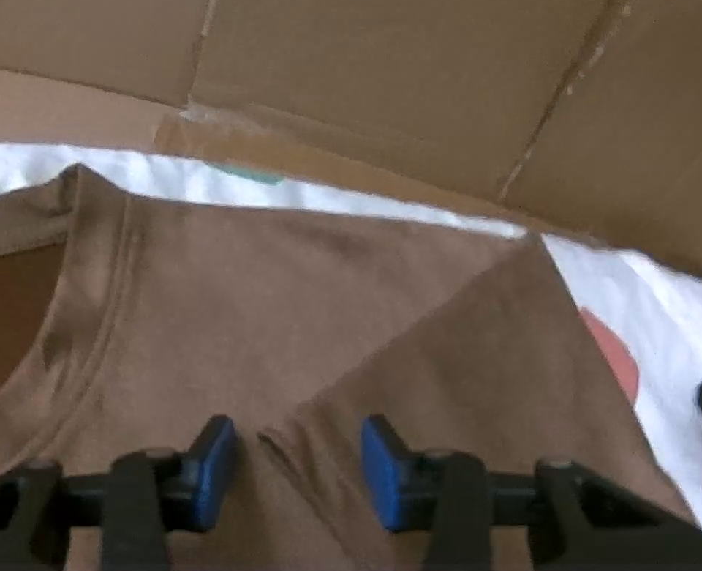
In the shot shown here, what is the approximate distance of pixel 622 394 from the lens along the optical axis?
214 mm

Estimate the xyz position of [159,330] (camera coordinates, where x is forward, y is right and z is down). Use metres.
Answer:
(0.155, -0.057, 0.014)

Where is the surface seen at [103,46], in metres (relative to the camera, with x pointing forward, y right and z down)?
(0.260, -0.137, -0.136)

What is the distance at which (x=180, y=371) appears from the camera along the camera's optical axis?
0.151 m

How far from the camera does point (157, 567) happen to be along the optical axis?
0.059 m

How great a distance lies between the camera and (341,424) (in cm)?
16.1

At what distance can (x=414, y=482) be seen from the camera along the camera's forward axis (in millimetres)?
98

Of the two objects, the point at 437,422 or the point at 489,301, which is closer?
the point at 437,422

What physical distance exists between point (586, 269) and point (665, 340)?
65mm

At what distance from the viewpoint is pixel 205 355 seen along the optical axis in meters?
0.158

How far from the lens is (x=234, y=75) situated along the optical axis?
0.911 feet

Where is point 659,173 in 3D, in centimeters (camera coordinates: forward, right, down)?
(32.4, 21.5, -7.6)

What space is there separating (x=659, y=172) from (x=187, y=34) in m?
0.313

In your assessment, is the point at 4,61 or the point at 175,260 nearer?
the point at 175,260

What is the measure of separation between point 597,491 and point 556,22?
29.3 cm

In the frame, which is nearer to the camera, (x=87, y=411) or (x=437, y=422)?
(x=87, y=411)

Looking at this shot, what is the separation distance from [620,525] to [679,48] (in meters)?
0.322

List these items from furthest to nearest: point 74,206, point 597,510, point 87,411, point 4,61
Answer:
1. point 4,61
2. point 74,206
3. point 87,411
4. point 597,510

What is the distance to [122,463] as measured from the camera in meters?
0.089

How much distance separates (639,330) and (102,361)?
0.264 metres

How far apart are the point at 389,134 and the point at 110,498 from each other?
0.943 ft

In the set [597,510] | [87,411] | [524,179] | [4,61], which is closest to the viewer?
[597,510]

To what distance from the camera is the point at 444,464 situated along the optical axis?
99mm
